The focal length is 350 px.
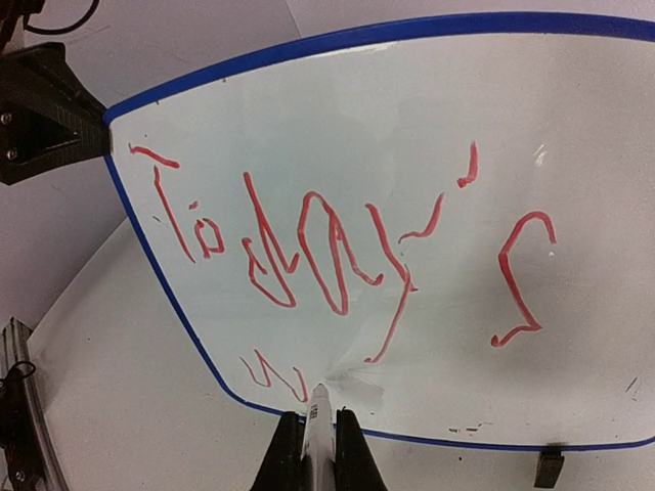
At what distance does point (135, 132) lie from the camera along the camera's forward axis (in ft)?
0.44

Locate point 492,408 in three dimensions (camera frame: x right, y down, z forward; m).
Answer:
(0.087, 0.081, 0.150)

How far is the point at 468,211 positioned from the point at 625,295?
73mm

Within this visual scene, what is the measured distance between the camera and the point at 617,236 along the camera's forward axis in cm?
8.7

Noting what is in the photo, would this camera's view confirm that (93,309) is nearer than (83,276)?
Yes

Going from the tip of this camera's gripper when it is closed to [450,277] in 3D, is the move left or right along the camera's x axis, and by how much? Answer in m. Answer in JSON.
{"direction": "right", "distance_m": 0.045}

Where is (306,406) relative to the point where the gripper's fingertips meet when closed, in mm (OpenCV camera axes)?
(-10, 49, 114)

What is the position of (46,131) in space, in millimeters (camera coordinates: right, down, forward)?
(-154, -66, 150)

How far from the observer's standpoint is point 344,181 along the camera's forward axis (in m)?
0.12

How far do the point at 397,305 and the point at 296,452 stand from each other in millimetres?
76

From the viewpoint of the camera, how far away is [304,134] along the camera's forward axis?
4.34 inches

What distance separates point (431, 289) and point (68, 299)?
529 millimetres

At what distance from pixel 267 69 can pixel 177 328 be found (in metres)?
0.30

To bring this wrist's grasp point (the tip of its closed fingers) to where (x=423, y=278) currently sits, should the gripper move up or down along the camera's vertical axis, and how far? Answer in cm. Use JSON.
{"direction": "up", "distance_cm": 4.0}

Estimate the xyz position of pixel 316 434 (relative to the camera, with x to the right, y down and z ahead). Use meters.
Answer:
(-0.001, 0.047, 0.081)

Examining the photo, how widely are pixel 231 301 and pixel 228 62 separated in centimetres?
11.3

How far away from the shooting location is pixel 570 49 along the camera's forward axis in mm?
67

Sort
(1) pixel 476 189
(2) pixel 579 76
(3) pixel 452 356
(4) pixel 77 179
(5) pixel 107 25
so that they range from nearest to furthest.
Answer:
1. (2) pixel 579 76
2. (1) pixel 476 189
3. (3) pixel 452 356
4. (5) pixel 107 25
5. (4) pixel 77 179

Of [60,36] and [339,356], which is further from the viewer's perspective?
[60,36]

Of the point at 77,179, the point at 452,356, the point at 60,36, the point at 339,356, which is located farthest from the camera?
the point at 77,179

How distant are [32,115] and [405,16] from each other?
1.676ft

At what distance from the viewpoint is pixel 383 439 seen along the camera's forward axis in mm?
212

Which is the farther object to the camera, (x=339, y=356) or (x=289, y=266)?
(x=339, y=356)

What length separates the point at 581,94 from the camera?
72mm

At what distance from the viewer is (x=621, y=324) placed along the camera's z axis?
0.333ft

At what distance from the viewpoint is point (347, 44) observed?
0.293ft

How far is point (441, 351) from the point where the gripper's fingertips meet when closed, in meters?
0.07
